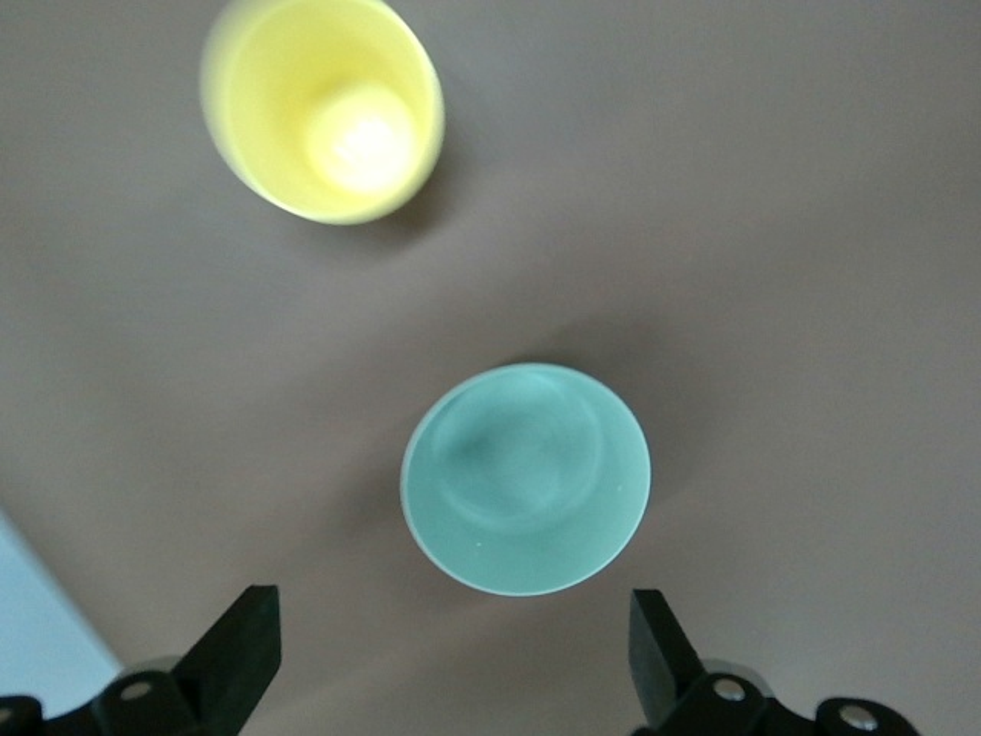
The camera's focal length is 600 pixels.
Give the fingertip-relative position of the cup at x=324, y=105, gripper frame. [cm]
Left: 6.2 centimeters, then up: 16.7 centimeters, then forward: 9.8 centimeters.
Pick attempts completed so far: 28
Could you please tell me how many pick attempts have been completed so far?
So far, 28 pick attempts have been completed.
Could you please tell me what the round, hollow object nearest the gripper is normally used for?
Holding drinks
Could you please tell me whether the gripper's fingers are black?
Yes, they are black.
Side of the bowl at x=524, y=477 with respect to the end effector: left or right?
Right.
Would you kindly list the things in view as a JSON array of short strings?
["yellow cup", "teal cup", "black gripper fingers", "grey surface", "pale blue object at the left edge"]
